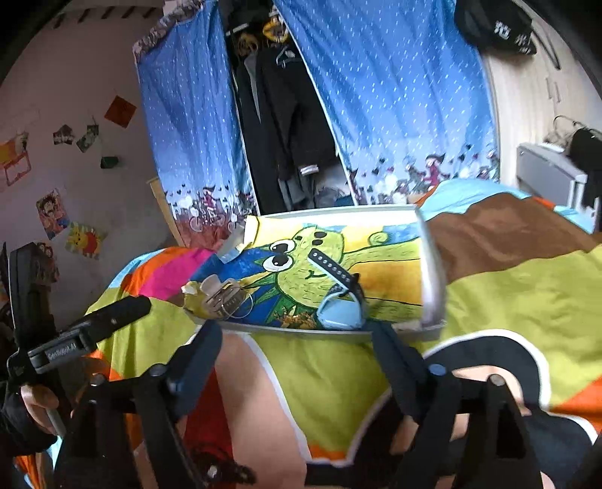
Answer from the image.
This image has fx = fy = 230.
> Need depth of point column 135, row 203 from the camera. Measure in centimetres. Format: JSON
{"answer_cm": 186.7}
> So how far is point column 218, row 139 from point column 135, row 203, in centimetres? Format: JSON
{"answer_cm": 161.7}
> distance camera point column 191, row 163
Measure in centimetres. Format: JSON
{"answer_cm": 102.8}
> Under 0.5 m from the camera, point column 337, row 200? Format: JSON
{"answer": false}
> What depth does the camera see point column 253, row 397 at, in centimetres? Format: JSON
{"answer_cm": 25.3}
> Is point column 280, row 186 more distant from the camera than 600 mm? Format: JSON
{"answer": true}
